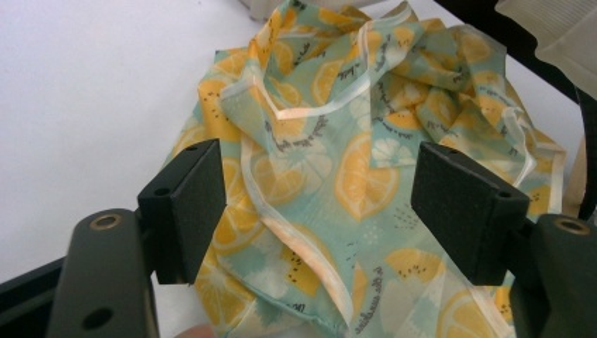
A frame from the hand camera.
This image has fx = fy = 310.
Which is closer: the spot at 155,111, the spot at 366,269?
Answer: the spot at 366,269
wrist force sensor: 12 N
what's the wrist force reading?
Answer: 12 N
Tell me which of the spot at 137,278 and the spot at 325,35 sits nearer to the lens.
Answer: the spot at 137,278
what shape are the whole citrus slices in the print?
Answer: roughly round
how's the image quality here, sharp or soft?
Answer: It's a bit soft and grainy, but the main content is still easy to make out.
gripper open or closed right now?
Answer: open
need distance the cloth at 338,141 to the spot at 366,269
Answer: about 0.07 metres
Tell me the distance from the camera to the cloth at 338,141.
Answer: about 0.16 metres
